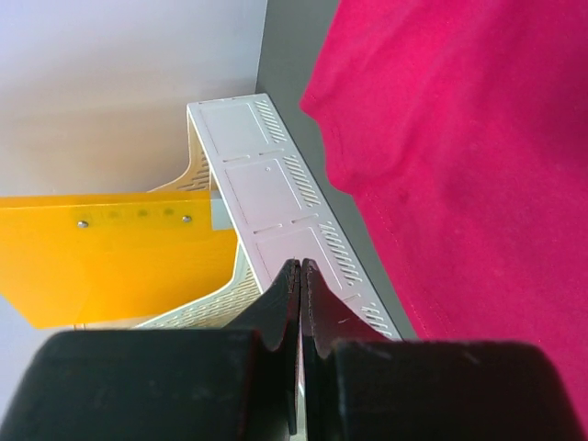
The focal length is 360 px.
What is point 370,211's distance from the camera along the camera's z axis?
270mm

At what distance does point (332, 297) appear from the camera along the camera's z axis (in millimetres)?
101

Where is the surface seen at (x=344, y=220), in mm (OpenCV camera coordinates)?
(40, 0, 317)

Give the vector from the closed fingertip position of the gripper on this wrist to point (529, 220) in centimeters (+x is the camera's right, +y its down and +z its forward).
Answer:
(10.3, -2.0, 1.1)

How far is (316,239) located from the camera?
1.025 feet

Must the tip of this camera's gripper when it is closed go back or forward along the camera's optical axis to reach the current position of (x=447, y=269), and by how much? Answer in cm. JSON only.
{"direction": "forward", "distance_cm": 6.4}

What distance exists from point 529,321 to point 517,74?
0.114m

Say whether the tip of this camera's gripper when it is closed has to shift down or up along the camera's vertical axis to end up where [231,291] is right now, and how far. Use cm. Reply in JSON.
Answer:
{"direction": "down", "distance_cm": 6.0}

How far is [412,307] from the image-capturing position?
0.251 meters

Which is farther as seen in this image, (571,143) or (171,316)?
(171,316)

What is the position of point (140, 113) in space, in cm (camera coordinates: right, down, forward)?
(-17.4, -11.8, 39.1)

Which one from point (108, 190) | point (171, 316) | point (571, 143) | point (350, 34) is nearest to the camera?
point (571, 143)

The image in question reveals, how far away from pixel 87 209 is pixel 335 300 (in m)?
0.278

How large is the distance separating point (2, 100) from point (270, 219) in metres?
0.268

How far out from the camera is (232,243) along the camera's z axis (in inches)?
14.77

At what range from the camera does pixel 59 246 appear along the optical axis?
33.0 centimetres

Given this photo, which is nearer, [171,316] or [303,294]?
[303,294]

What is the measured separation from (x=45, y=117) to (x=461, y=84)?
0.377 m

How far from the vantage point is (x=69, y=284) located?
1.262ft

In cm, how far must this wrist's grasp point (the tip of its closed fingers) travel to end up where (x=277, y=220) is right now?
16.7

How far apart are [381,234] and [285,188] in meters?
0.108

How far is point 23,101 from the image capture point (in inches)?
13.00

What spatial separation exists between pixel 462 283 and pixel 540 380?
0.190 metres

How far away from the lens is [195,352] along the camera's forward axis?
3.3 cm

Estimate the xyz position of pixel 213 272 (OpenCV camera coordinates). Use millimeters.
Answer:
(-99, 59, 417)

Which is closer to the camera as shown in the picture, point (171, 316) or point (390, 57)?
point (390, 57)

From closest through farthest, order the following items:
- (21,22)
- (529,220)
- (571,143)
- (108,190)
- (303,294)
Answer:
(303,294), (571,143), (529,220), (21,22), (108,190)
